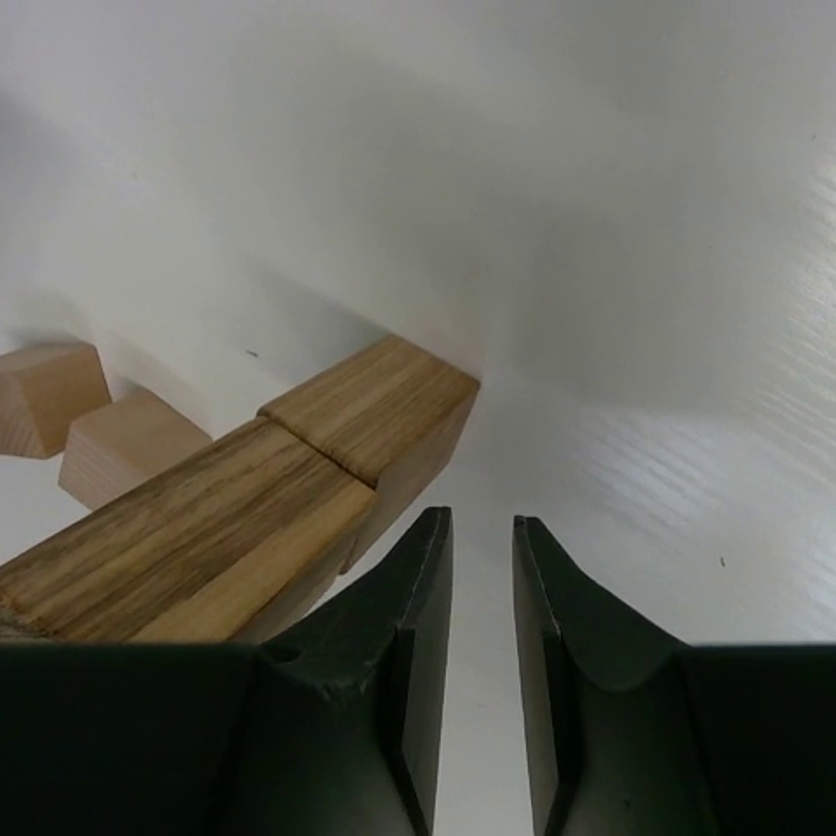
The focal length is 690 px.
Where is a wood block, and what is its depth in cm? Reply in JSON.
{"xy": [21, 396], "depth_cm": 21.1}
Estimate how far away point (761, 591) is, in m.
0.18
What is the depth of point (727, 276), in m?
0.15
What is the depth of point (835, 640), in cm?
17.8
